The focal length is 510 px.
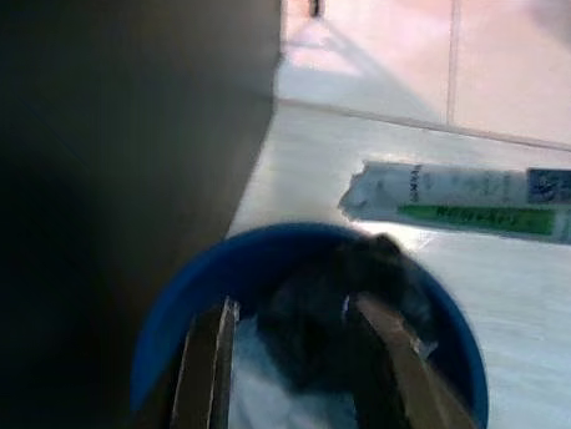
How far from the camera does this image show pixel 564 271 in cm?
76.3

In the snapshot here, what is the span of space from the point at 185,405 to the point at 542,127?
0.997m

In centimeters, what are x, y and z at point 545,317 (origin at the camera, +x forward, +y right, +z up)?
(71.9, 36.0, -14.3)

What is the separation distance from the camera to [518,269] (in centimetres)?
75.9

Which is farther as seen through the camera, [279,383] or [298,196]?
[298,196]

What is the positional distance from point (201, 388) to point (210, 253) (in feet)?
1.294

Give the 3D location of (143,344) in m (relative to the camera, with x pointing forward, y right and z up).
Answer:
(0.406, -0.116, -0.107)

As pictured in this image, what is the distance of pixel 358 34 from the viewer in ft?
3.486

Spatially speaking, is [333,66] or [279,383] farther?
[333,66]

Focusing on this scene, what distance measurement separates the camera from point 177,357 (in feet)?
0.283

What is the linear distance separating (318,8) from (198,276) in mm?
830

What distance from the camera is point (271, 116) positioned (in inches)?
34.94

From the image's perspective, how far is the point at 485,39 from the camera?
1.083 metres

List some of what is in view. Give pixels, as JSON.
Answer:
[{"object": "packet", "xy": [499, 200]}]

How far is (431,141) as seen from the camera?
2.943ft

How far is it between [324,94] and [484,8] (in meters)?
0.480

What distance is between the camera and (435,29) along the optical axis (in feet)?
3.587

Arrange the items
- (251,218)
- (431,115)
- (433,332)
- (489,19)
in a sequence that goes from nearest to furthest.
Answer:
(433,332) < (251,218) < (431,115) < (489,19)
